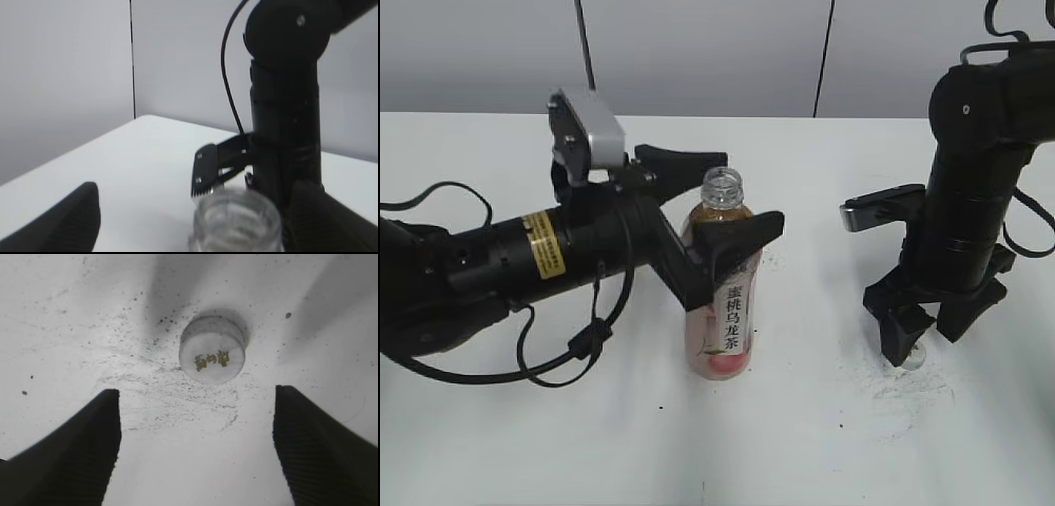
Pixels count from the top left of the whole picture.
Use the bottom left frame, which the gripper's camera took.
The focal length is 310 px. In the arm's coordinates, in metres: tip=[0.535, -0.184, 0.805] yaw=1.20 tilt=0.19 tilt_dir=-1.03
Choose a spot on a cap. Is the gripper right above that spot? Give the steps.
Cap: at (212, 349)
Going straight down, the gripper lands at: (202, 381)
Offset right in the picture ≈ 0.004 m
Offset up in the picture ≈ 0.017 m
Picture right, in the arm's axes = (cos(yaw), sin(yaw)) = (cos(1.20), sin(1.20)) = (0.362, 0.932)
Picture up, in the arm's axes = (-sin(yaw), cos(yaw)) = (-0.932, 0.362)
Move = offset right × picture right + offset up × picture up = 0.004 × (0.362, 0.932) + 0.017 × (-0.932, 0.362) = (-0.014, 0.010) m
New position = tip + move = (0.535, -0.184) + (-0.014, 0.010) = (0.521, -0.174) m
Distance to move = √((-0.014)² + 0.010²) = 0.017 m
Lined up (within 0.02 m)? 0.017 < 0.02, so yes
